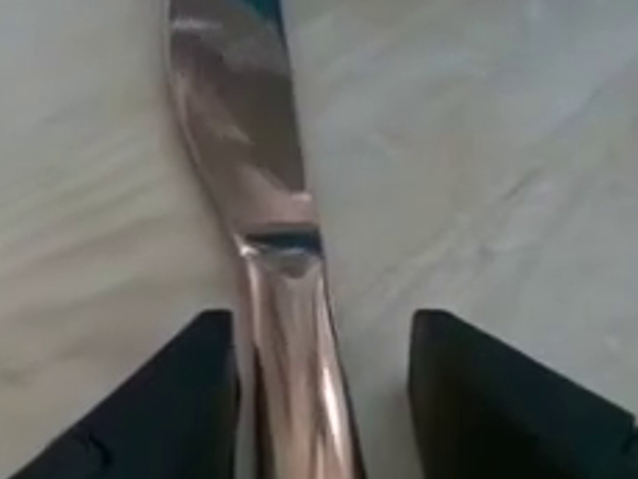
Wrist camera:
Between the surface at column 254, row 115 and the surface at column 341, row 421, which is at greater depth?
The surface at column 254, row 115.
I need the actual distance from the surface at column 466, row 96 to the surface at column 266, row 477, not the on-screen one. I need it in inches. Roughly is fine.
~2 in.
From where the camera sits, does the surface at column 266, row 477 lie nearer than the surface at column 466, row 96?
Yes.
Could you estimate how far the surface at column 165, row 402 is from the camera? I need it in inches. Roughly is fine.
~3 in.
Estimate how far from the lens the surface at column 494, row 407 is. I need it in inches. Roughly is fine.
~3 in.
Please report the distance between the lens and the surface at column 182, row 291. I need it in inches. Roughly is fine.
~4 in.
